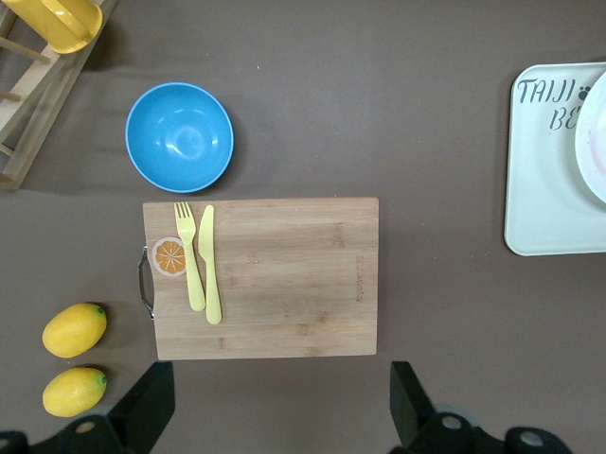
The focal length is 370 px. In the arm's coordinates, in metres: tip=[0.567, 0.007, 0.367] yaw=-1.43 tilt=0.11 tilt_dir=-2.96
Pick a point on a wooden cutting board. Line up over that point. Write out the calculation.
Wooden cutting board: at (297, 264)
Going straight down, the gripper lands at: (297, 224)
Offset right in the image ≈ -0.001 m
Offset up in the image ≈ -0.058 m
Image right, in the arm's axes = (cos(yaw), sin(yaw)) = (cos(-1.43), sin(-1.43)) = (0.140, -0.990)
Image up, in the arm's axes = (-sin(yaw), cos(yaw)) = (0.990, 0.140)
Move = offset right · image right + offset up · image up = -0.001 · (0.140, -0.990) + (-0.058) · (0.990, 0.140) = (-0.058, -0.007) m
Target = tip + move = (0.567, 0.007) + (-0.058, -0.007) = (0.509, 0.000) m
Length of the move = √((-0.058)² + (-0.007)²) = 0.058 m
Lined up before moving (within 0.02 m)? 0.058 ≥ 0.02, so no
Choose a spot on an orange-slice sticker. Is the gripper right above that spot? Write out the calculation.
Orange-slice sticker: at (167, 253)
Going straight down, the gripper lands at: (297, 224)
Offset right in the image ≈ -0.187 m
Offset up in the image ≈ -0.037 m
Image right, in the arm's axes = (cos(yaw), sin(yaw)) = (cos(-1.43), sin(-1.43)) = (0.140, -0.990)
Image up, in the arm's axes = (-sin(yaw), cos(yaw)) = (0.990, 0.140)
Move = offset right · image right + offset up · image up = -0.187 · (0.140, -0.990) + (-0.037) · (0.990, 0.140) = (-0.063, 0.180) m
Target = tip + move = (0.567, 0.007) + (-0.063, 0.180) = (0.504, 0.187) m
Length of the move = √((-0.063)² + 0.180²) = 0.191 m
Lined up (within 0.02 m)? 0.191 ≥ 0.02, so no
